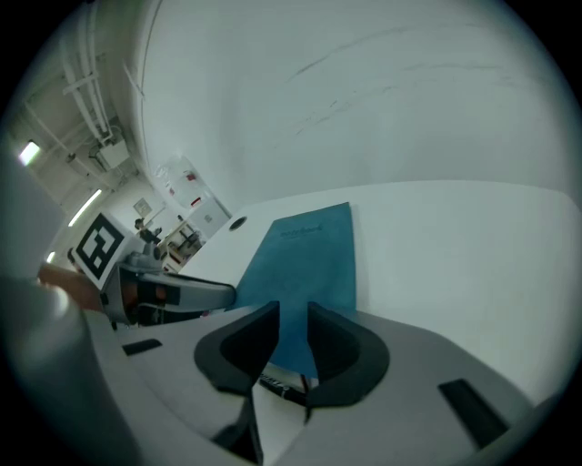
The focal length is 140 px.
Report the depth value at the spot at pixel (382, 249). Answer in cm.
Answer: 13.1 cm
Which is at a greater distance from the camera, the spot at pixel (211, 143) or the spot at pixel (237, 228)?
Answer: the spot at pixel (211, 143)
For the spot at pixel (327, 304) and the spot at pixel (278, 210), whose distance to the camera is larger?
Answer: the spot at pixel (278, 210)
